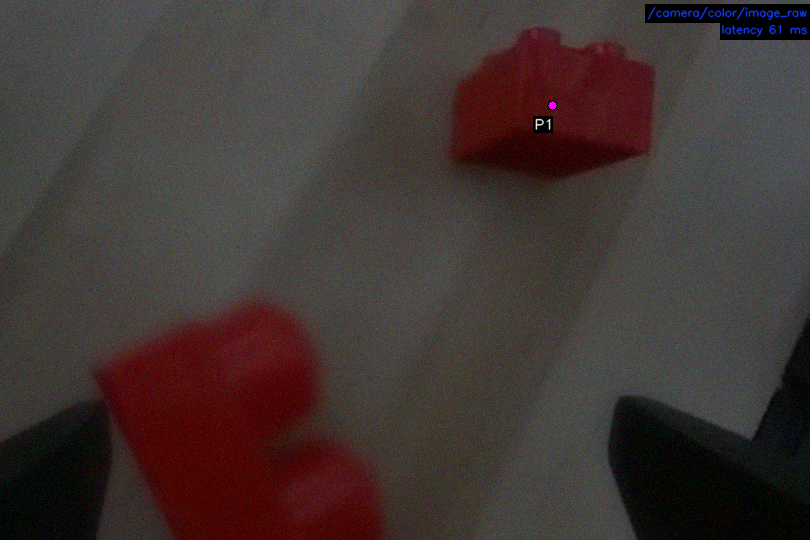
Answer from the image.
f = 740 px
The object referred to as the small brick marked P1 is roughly 41 millimeters long.
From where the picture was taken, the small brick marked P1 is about 144 millimeters away.
